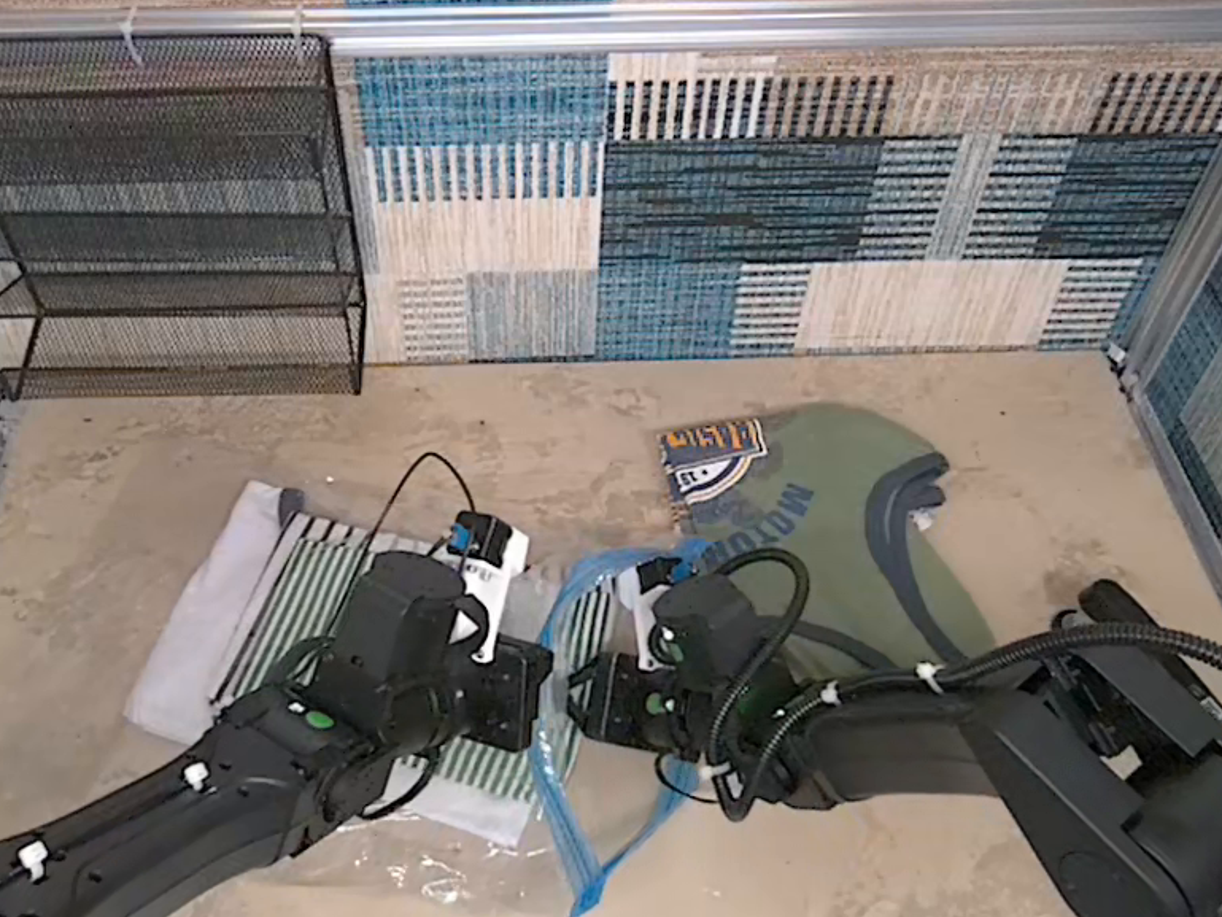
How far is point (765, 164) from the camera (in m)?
1.10
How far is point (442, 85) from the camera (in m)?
1.03
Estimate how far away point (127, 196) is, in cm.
110.7
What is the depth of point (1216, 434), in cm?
114.3
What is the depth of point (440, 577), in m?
0.70
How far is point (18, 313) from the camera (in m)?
1.19
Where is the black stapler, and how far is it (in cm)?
(1103, 609), 98.4 cm
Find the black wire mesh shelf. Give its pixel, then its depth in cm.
(99, 205), 111.6 cm
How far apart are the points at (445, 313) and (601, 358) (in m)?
0.17
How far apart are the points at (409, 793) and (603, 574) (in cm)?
22.1
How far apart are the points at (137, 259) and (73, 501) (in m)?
0.24
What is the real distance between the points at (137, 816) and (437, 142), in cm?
71.2
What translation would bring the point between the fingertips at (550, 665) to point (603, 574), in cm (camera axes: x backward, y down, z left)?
-2.9, -6.3, -4.0
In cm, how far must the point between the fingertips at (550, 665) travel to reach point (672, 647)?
10.3
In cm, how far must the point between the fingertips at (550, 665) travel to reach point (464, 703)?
13.2
